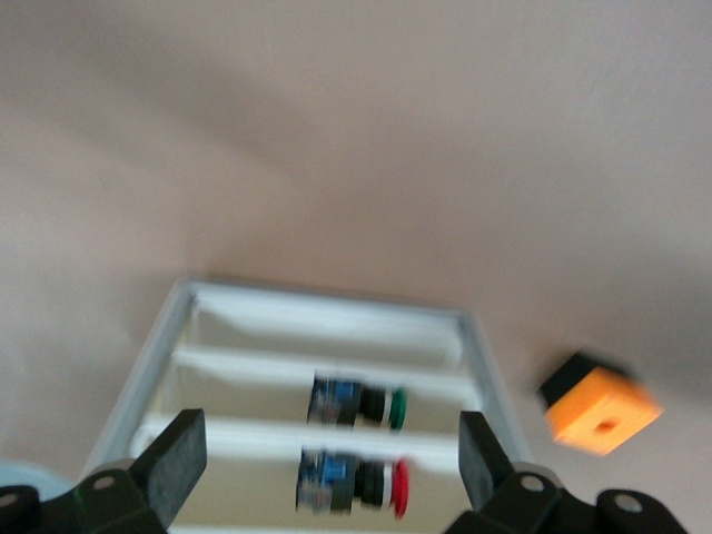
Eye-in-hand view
What's the depth to the drawer fronts located at 300,435? Round it. Spell it out.
Answer: Thirty centimetres
Is the distance from the camera to point 250,409 smaller than the distance from the camera to point 682,389? (yes/no)
Answer: Yes
Let me know the depth of point 668,458. Round it. Spell it out.
Answer: Fifty-nine centimetres
Estimate the distance between the camera and point 648,28. Round it. Spell it out.
Answer: Twenty-nine centimetres
